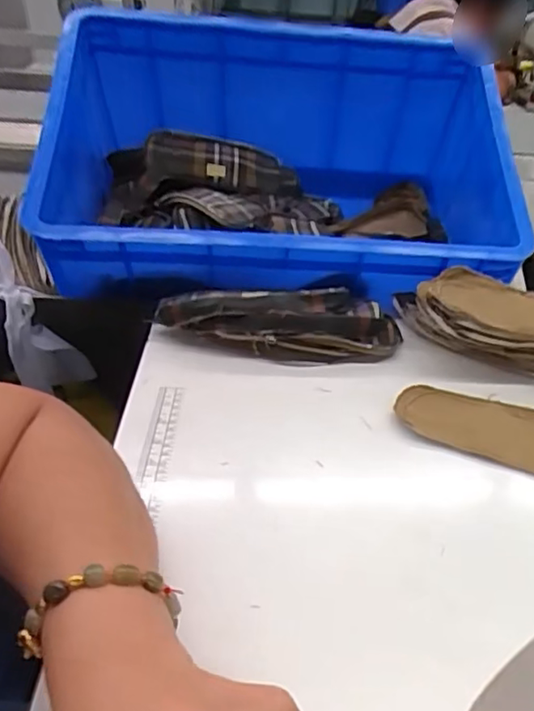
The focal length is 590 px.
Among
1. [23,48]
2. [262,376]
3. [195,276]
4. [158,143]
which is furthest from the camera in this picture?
[23,48]

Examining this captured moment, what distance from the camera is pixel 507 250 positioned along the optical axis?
613 mm

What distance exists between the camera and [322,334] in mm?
558

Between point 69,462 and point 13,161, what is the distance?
0.717 meters

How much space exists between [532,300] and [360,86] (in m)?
0.415

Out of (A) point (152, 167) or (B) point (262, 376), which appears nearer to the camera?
(B) point (262, 376)

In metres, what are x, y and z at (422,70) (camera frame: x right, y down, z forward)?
(0.203, -0.353, 0.804)

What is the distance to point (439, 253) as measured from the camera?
24.25 inches

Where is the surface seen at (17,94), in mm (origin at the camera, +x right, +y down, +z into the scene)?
(-353, -363, 947)

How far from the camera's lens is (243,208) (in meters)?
0.669

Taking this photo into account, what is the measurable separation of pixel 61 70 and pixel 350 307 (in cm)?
41.6

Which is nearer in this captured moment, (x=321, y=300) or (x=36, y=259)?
(x=321, y=300)

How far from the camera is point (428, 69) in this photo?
0.803m

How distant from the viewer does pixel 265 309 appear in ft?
1.837

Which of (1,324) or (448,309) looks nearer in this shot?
(448,309)

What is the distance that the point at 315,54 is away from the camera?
31.78 inches

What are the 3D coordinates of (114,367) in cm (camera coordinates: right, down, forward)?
(-20.3, 2.3, 81.9)

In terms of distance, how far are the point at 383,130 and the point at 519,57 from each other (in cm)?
140.7

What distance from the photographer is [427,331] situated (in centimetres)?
58.8

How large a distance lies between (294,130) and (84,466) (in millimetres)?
703

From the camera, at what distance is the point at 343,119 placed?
88.1cm

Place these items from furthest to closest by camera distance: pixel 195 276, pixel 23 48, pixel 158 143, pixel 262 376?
pixel 23 48 > pixel 158 143 > pixel 195 276 > pixel 262 376

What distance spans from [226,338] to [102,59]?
0.496m
